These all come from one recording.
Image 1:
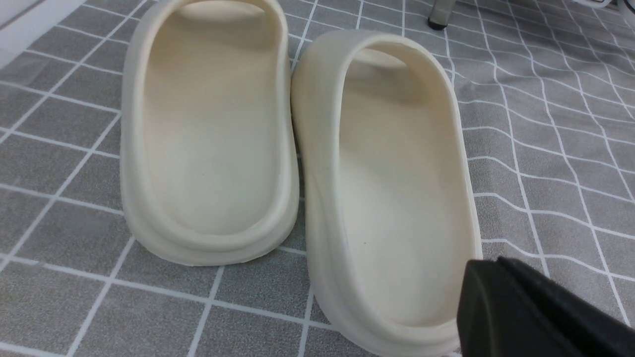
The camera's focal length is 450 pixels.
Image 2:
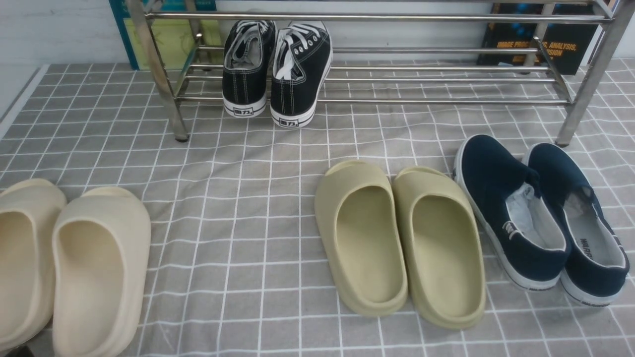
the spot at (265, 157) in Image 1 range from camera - 26.2 centimeters
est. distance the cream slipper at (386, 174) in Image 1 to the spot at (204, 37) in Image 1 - 16.8 centimeters
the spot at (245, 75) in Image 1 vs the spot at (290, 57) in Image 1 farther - the spot at (290, 57) in Image 1
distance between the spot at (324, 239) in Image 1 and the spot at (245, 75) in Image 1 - 14.9 centimeters
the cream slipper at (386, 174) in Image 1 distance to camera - 28.1 centimeters
